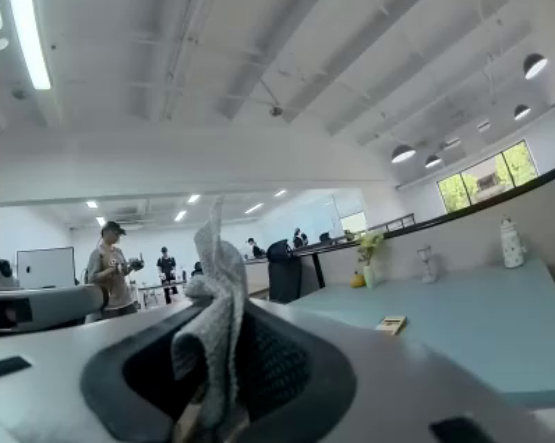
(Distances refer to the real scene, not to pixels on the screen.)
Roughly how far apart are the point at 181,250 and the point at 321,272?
15.014ft

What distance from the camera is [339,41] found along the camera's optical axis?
8.388ft

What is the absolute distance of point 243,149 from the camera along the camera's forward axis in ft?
11.087

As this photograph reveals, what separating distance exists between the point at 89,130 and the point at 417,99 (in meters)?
6.547

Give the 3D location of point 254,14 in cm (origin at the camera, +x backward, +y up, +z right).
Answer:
(-176.9, 239.0, -14.0)

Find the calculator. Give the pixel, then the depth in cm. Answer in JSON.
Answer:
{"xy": [389, 323], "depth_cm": 63.0}

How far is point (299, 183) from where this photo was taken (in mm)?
3971

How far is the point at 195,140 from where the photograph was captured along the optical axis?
2.911 m

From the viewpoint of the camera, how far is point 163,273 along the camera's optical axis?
14.295 feet

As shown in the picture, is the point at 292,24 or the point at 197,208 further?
the point at 197,208

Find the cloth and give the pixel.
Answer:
[214, 302]

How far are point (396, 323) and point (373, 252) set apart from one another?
22.35 inches

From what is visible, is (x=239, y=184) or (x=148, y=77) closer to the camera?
(x=148, y=77)

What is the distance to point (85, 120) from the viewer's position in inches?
77.52

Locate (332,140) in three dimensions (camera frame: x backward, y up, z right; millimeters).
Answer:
(-4906, 1924, 1384)

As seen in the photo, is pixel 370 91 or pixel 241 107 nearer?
pixel 241 107

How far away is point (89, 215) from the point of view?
4104mm

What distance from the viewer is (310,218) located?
574.7cm

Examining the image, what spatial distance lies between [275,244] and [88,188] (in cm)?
237.9
